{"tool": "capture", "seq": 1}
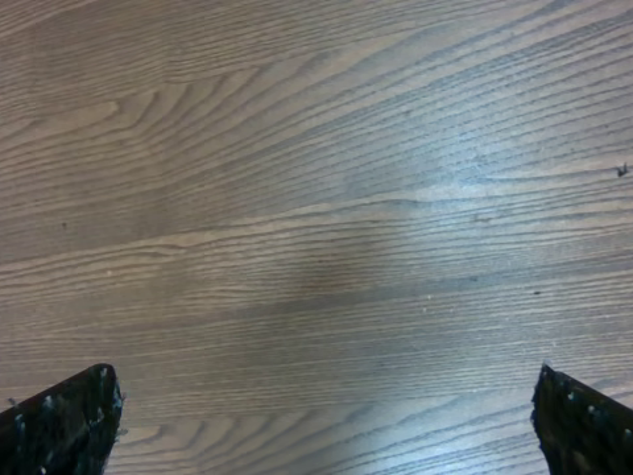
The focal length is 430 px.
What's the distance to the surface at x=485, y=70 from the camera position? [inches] 12.5 in
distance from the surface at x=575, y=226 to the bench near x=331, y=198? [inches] 7.2 in
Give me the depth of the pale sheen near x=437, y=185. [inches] 12.9 in
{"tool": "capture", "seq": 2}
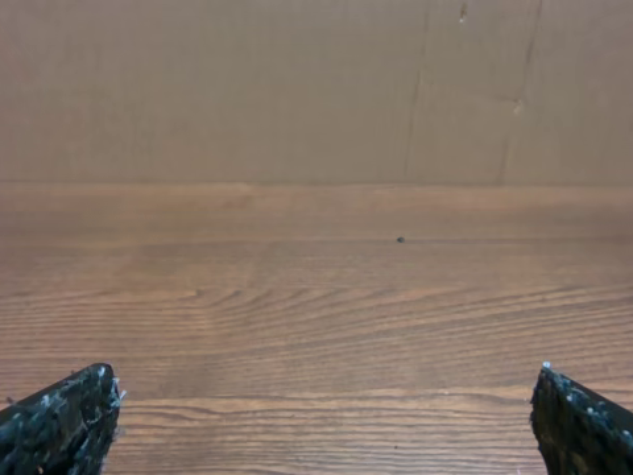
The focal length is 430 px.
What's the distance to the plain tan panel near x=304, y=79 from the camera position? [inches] 22.2 in
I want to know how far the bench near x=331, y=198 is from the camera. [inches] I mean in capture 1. 13.5 in
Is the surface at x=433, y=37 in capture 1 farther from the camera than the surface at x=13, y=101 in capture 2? No
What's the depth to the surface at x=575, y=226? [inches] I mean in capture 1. 12.1 in
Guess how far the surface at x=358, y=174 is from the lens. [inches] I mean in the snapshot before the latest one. 13.3 in
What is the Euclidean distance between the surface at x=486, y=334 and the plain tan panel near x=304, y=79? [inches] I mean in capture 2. 15.4 in
